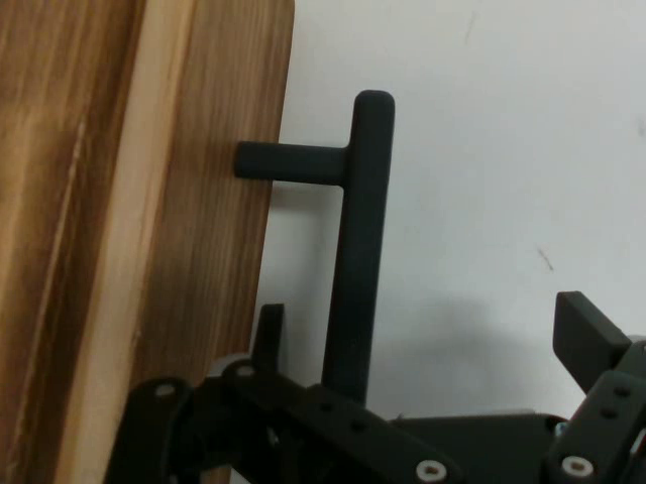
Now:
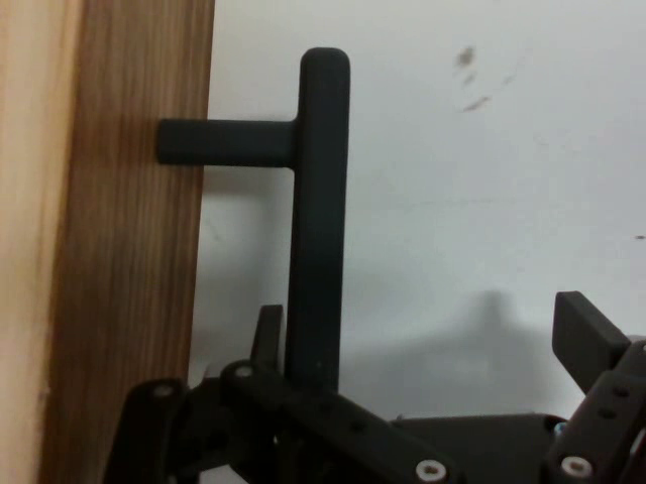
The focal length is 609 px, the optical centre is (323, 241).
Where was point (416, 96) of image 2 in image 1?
out of view
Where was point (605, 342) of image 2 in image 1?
on the gripper
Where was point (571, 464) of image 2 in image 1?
on the gripper
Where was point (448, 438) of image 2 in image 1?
on the gripper
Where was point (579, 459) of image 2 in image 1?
on the gripper
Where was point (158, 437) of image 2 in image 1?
on the gripper
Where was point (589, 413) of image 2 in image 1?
on the gripper
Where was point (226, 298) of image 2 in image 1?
hidden
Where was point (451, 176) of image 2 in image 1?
out of view
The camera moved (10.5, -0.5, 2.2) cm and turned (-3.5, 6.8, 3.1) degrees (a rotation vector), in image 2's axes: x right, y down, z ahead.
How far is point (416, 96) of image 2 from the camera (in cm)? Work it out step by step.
In image 1: out of view, so can't triangulate
Estimated depth ≈ 23.8 cm
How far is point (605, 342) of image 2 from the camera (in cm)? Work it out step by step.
In image 1: it moves with the camera, so can't triangulate
Estimated depth ≈ 14.9 cm
